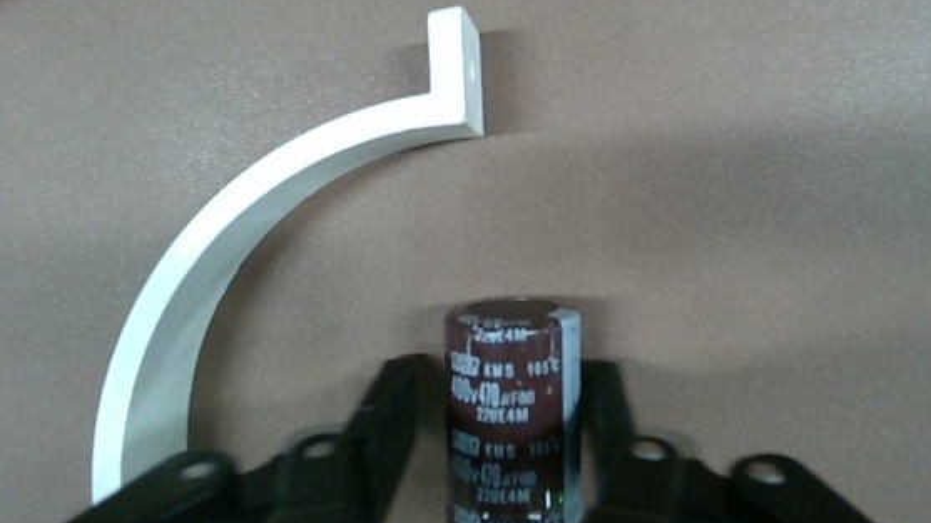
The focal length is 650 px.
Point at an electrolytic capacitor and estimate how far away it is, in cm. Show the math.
Position in the image: (508, 351)
Endpoints: (447, 424), (579, 424)
Apparent size = 579 - 447 = 132 px
Actual size ~ 2.8 cm
Depth = focal length * actual size / apparent size = 650 * 2.8 / 132 = 13.8 cm
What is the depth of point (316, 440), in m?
0.12
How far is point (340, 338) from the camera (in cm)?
16.0
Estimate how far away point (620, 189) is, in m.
0.16
